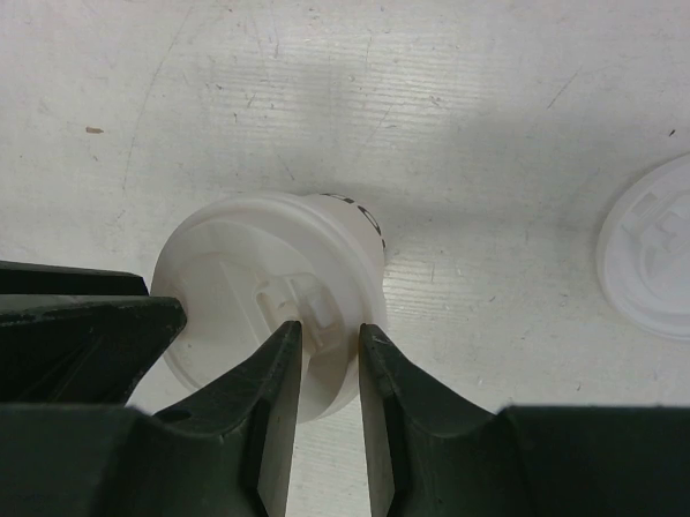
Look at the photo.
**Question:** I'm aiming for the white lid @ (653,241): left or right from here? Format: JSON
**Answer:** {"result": "right"}

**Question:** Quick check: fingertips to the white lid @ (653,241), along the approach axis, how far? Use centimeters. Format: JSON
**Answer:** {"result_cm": 6.8}

